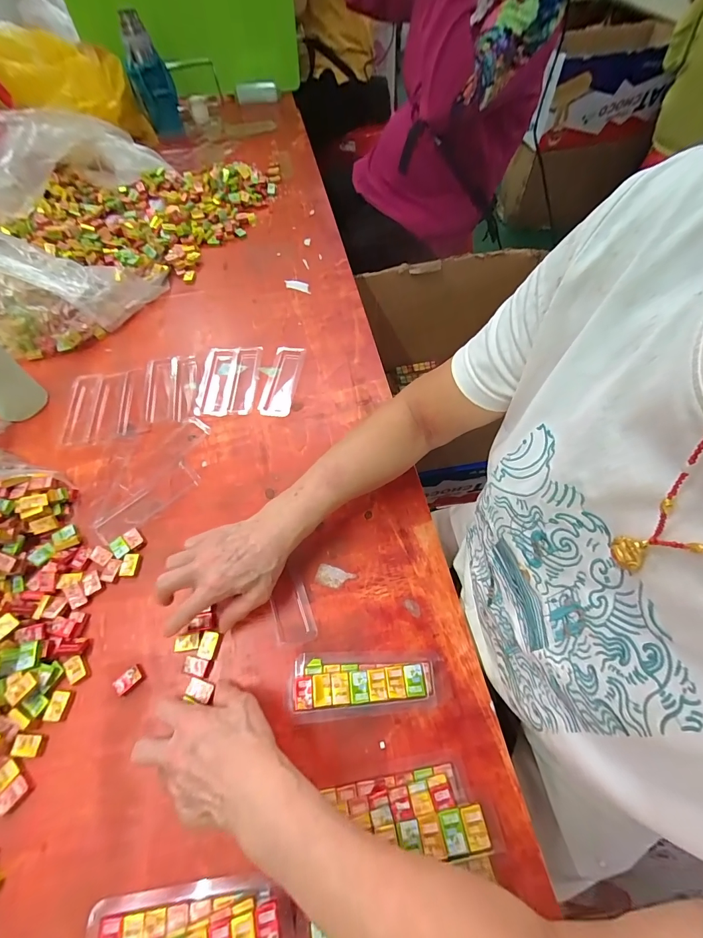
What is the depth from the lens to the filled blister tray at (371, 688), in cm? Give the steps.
Opposite edges: (292, 684), (433, 684)
Physical span across the line of sight ~ 13.5 cm
Apparent span = 433 - 292 = 141 px
Focal length ~ 370 px
Depth = focal length * physical span / apparent span = 370 * 13.5 / 141 = 35.4 cm
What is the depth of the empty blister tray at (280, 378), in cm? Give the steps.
Opposite edges: (290, 347), (272, 417)
Physical span across the line of sight ~ 11.0 cm
Apparent span = sqrt((290 - 272)**2 + (417 - 347)**2) = 72 px
Depth = focal length * physical span / apparent span = 370 * 11.0 / 72 = 56.5 cm
